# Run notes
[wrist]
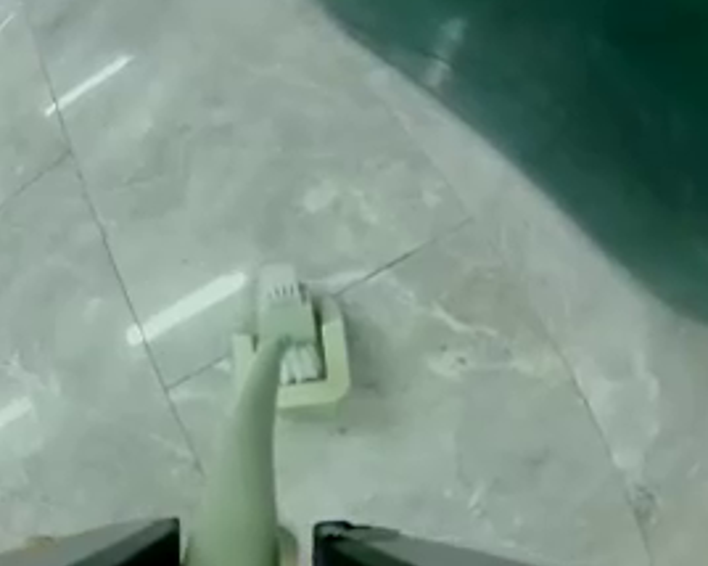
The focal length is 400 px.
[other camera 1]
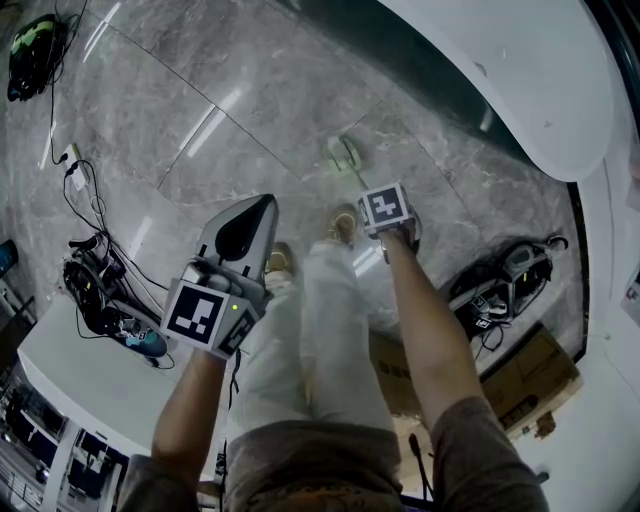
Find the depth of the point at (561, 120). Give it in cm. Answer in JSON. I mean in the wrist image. {"answer_cm": 35.2}
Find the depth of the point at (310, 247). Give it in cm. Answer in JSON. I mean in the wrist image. {"answer_cm": 44.6}
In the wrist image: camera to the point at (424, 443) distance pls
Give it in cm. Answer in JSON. {"answer_cm": 39.4}
